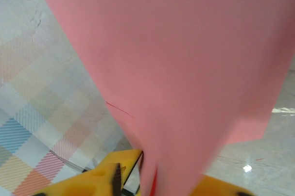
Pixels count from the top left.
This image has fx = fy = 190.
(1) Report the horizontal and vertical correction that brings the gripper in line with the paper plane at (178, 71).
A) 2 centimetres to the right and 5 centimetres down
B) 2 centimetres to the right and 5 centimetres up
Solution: B
